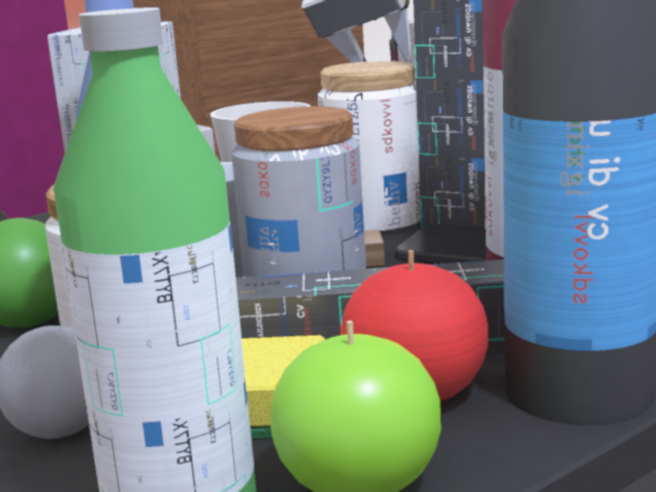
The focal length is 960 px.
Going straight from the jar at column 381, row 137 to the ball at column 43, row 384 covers 383 millimeters.
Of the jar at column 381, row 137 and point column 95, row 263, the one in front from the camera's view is point column 95, row 263.
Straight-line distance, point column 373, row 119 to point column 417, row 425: 405 millimeters.
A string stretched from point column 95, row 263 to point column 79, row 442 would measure 160 millimeters.
